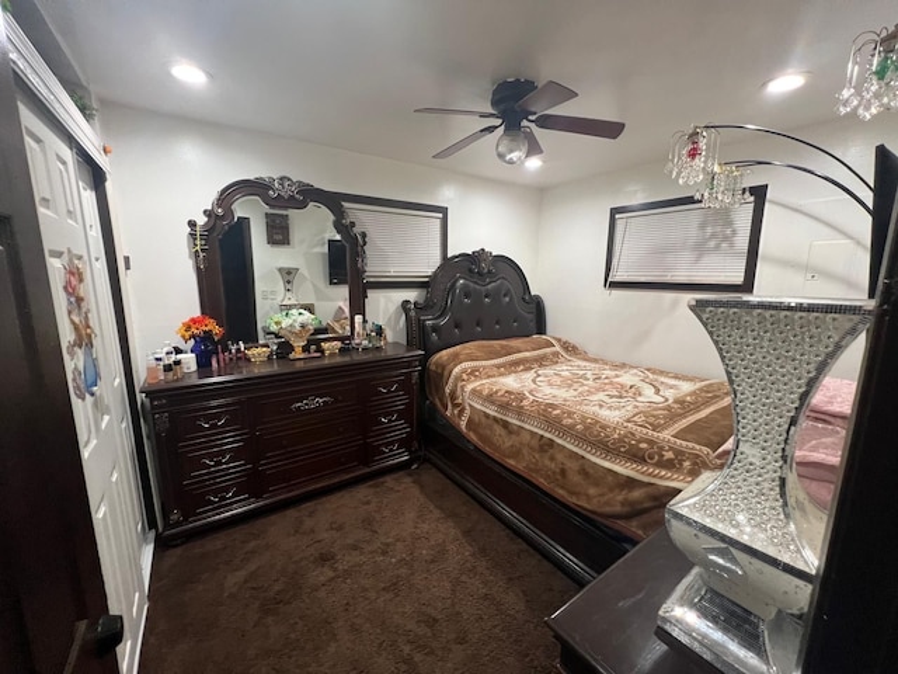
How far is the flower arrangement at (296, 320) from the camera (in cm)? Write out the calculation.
Edges: (266, 322), (320, 320)
Physical size ≈ 36.5 cm
Apparent size = √((320 - 266)² + (322 - 320)²) = 54 px
Focal length ≈ 370 px
Depth = focal length · physical size / apparent size = 370 · 36.5 / 54 = 250.1 cm
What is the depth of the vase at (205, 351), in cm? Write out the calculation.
Edges: (204, 334), (204, 368)
Physical size ≈ 20.8 cm
Apparent size = 368 - 334 = 34 px
Depth = focal length · physical size / apparent size = 370 · 20.8 / 34 = 226.4 cm
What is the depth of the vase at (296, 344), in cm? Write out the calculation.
Edges: (295, 327), (295, 359)
Physical size ≈ 22.0 cm
Apparent size = 359 - 327 = 32 px
Depth = focal length · physical size / apparent size = 370 · 22.0 / 32 = 254.4 cm
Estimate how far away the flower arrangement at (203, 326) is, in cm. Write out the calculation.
Edges: (177, 332), (224, 330)
Physical size ≈ 27.8 cm
Apparent size = √((224 - 177)² + (332 - 330)²) = 47 px
Depth = focal length · physical size / apparent size = 370 · 27.8 / 47 = 218.9 cm
